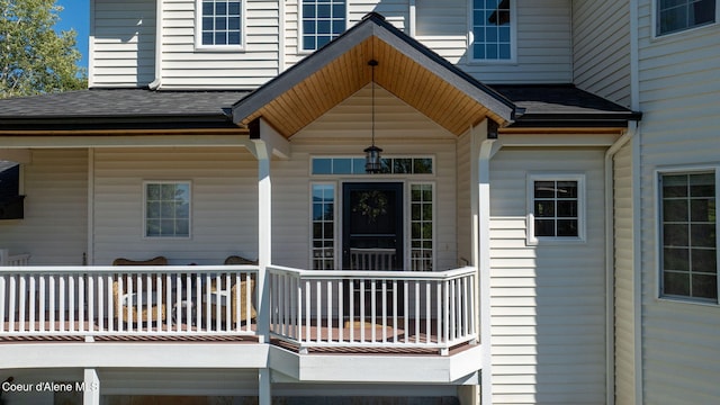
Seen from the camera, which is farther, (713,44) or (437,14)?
(437,14)

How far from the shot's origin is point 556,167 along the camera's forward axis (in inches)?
220

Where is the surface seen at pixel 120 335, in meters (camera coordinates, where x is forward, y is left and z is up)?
(5.20, 2.93, -1.63)

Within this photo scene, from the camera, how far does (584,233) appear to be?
5.54 meters

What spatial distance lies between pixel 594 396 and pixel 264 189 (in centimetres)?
500

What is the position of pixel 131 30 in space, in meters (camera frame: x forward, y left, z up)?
(7.38, 3.97, 2.98)

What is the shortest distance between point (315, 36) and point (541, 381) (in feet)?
20.3

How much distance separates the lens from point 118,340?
523cm

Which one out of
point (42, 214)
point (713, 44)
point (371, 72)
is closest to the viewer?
point (713, 44)

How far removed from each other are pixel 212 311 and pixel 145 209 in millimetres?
2304

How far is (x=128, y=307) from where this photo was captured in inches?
202

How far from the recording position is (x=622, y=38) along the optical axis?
5.47 m

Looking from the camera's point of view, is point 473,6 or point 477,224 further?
point 473,6

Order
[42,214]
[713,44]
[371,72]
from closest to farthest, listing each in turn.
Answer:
[713,44], [371,72], [42,214]

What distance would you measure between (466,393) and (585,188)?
10.6 ft

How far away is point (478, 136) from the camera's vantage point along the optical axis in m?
5.26

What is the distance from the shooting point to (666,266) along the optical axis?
195 inches

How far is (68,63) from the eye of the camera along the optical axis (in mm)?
19094

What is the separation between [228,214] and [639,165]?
5.73 meters

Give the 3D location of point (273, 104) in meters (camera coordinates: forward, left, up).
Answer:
(4.86, 0.98, 1.13)

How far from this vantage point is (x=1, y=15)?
687 inches

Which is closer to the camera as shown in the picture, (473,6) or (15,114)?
(15,114)

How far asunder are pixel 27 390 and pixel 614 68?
32.6 ft
